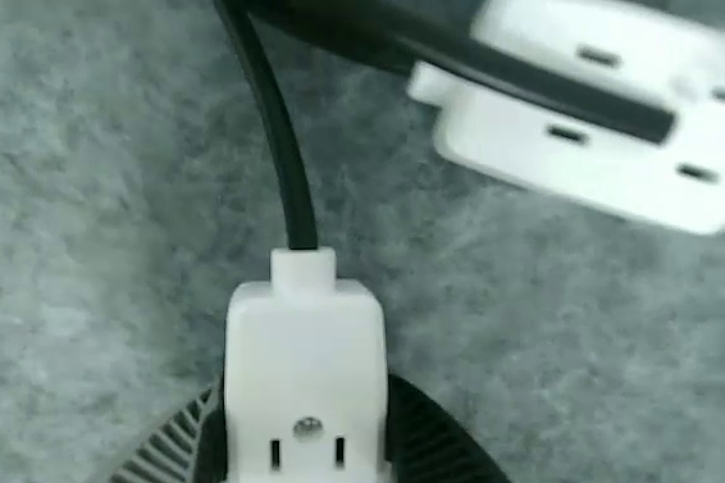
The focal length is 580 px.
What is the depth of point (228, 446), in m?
0.106
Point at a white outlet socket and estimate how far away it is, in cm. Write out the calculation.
Pixel: (304, 410)
Opposite edges: (224, 398), (387, 394)
Span in pixels = sqrt((387 - 224)^2 + (398 - 394)^2) = 163 px
Real span ≈ 2.9 cm
Depth = focal length * real span / span in pixels = 580 * 2.9 / 163 = 10.3 cm
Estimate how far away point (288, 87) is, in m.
0.109
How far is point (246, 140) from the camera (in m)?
0.111
